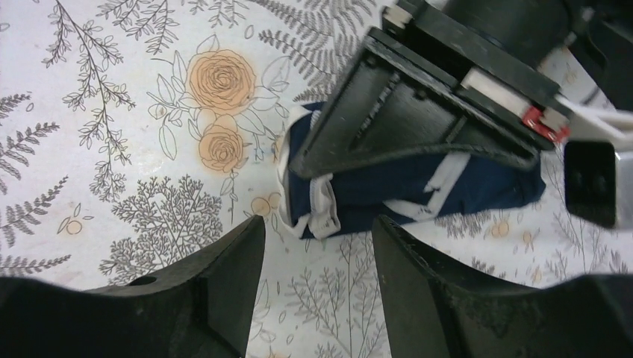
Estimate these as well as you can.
Looking down the gripper's axis, the fingertips are behind the navy cloth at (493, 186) by 0.062 metres.
Measured left/right from the fingertips, the navy cloth sits 0.123 metres to the right.
